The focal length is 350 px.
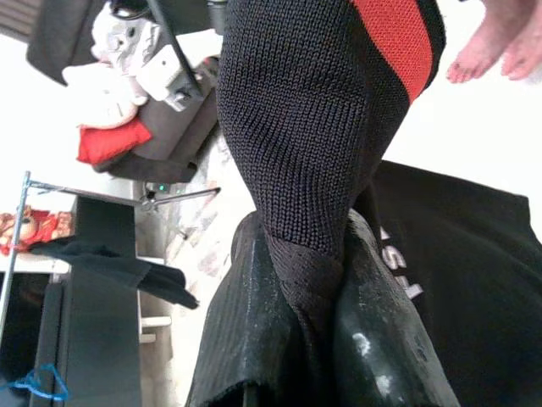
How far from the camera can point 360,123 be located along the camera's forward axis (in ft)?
0.22

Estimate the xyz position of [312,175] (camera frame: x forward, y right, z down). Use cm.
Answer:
(6.3, 0.7, -0.5)

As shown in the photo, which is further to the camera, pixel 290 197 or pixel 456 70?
pixel 456 70

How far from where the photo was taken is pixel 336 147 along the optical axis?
0.07 metres

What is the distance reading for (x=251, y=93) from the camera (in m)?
0.07

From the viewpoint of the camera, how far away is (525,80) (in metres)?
0.77

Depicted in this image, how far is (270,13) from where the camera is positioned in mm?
67

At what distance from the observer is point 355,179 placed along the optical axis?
6.7cm

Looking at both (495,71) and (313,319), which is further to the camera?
(495,71)

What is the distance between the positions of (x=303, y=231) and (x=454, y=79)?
38.87 inches

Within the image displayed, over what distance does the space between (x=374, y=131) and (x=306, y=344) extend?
0.05 m

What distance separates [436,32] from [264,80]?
49 millimetres

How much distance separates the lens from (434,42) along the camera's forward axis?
0.09m

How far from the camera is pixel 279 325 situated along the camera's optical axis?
53mm

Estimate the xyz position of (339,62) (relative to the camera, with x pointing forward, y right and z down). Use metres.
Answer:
(0.067, 0.013, -0.027)

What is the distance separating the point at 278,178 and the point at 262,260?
0.051 feet

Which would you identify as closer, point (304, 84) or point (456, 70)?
point (304, 84)

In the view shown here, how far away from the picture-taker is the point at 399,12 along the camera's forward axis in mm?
76

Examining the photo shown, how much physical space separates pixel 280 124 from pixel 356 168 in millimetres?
17

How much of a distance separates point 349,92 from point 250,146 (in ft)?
0.07

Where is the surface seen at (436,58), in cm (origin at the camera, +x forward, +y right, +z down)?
(9.0, 4.3, -3.8)
